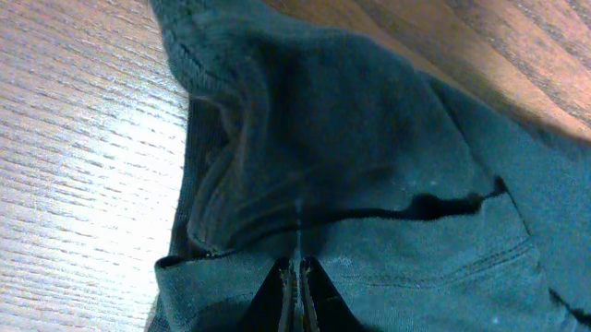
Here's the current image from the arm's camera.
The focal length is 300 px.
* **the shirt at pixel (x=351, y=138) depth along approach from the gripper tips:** 2.0 cm
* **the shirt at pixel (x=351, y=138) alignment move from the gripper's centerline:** right by 1.8 cm / up by 3.8 cm
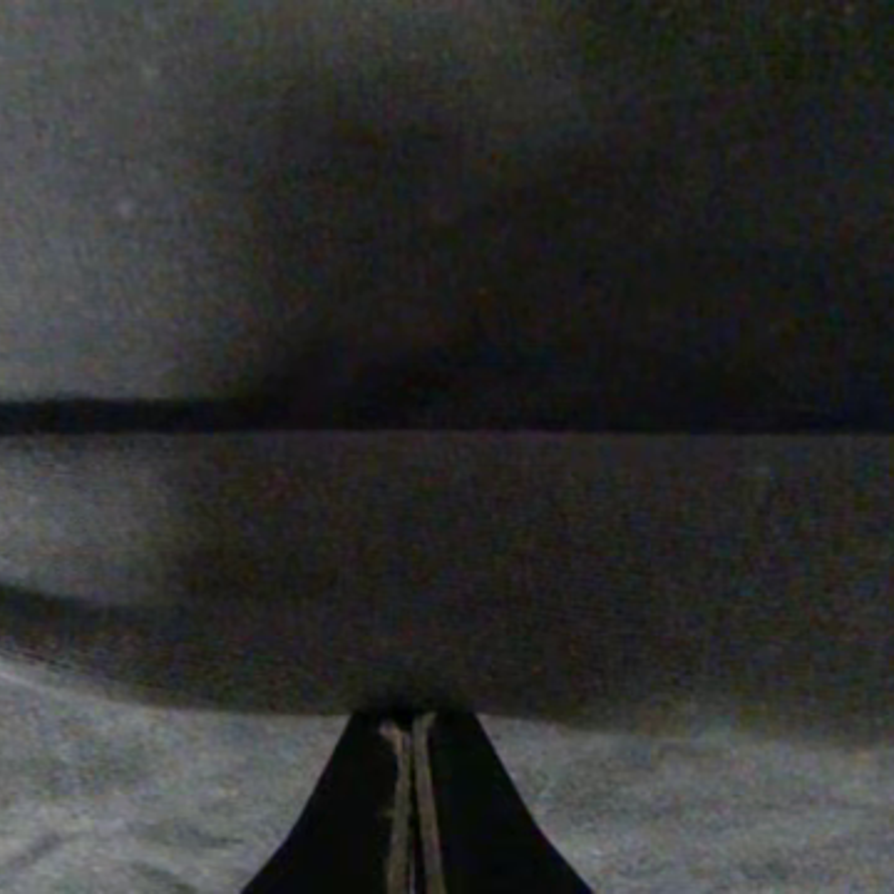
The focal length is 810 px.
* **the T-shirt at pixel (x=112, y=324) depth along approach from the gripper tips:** 1.8 cm
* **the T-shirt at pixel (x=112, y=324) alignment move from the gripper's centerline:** left by 3.3 cm / up by 4.5 cm
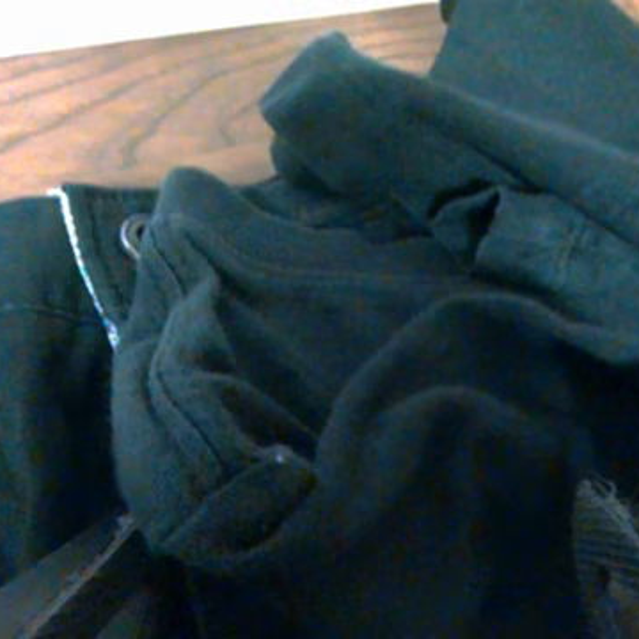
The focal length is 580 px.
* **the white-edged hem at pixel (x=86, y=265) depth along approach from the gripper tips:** 3.6 cm
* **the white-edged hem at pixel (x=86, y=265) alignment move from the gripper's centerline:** left by 5.7 cm / up by 3.3 cm
